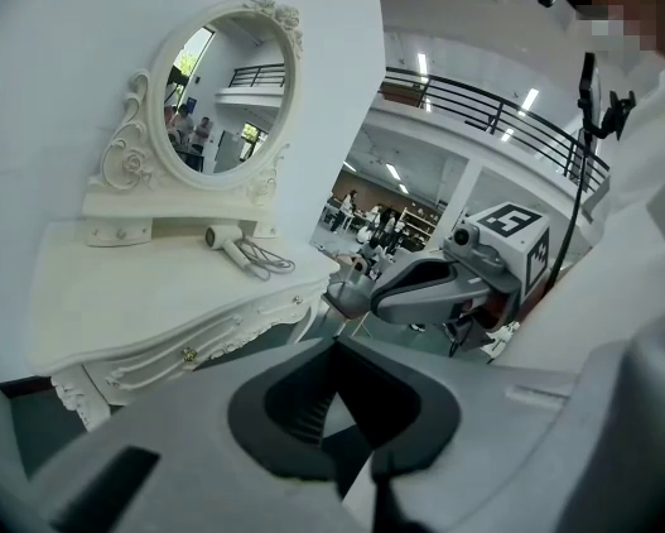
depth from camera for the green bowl I can't spot any green bowl.
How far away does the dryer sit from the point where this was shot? Roughly 0.563 meters from the viewpoint.
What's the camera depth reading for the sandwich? I can't see the sandwich here.
